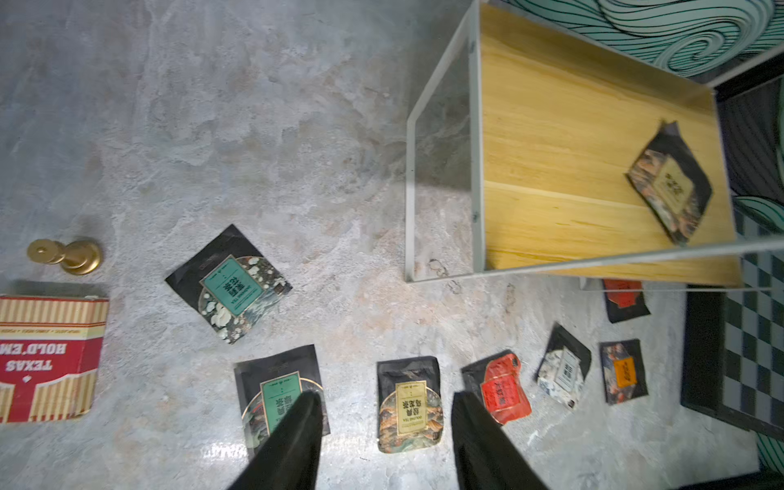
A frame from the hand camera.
Operator: Lateral offset direction of the bag @ (409,378) relative to the TCP: left or right?
Robot: right
Operator: would 7 centimeters of forward travel leave the gripper short of the bag @ (409,378)
(Y/N)
Robot: Y
